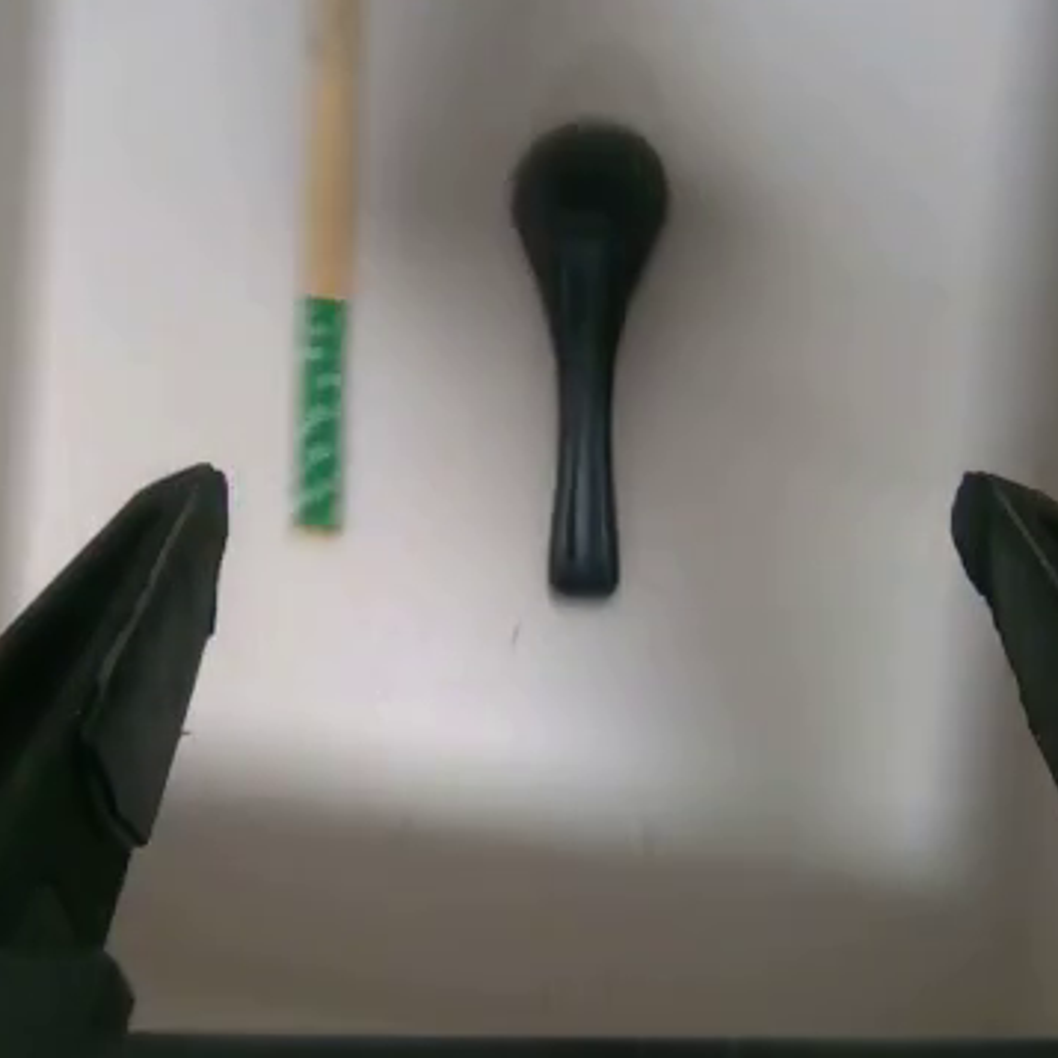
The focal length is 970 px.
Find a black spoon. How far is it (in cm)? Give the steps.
Location: (585, 345)
Edge pixels: (554, 589), (597, 123)
Apparent size = √((597 − 554)² + (589 − 123)²) = 468 px
Physical size ≈ 14.3 cm
Depth = focal length × physical size ÷ apparent size = 970 × 14.3 ÷ 468 = 29.6 cm
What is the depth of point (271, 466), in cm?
31.4
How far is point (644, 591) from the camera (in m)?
0.318
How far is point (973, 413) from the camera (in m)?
0.304
